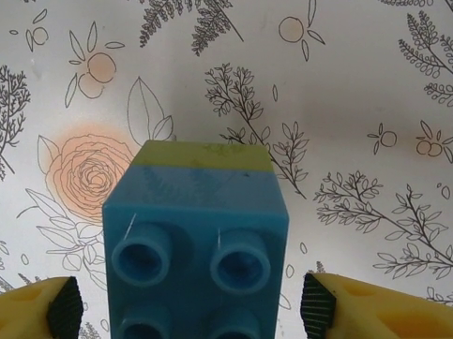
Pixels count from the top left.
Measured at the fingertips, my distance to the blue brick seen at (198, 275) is 3.3cm.
